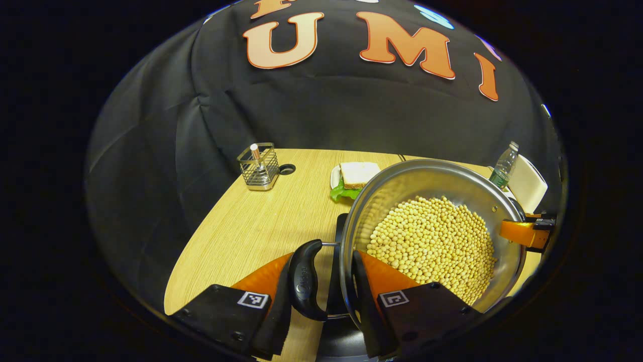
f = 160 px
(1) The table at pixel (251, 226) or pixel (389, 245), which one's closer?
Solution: pixel (389, 245)
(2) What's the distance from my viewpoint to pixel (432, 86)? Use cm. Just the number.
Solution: 31.5
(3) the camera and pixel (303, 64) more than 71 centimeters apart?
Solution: No
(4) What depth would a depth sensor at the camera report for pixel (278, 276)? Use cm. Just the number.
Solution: 8.6
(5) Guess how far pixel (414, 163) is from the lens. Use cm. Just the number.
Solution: 17.3
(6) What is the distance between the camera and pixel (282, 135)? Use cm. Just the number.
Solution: 56.7
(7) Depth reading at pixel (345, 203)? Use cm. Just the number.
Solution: 33.5
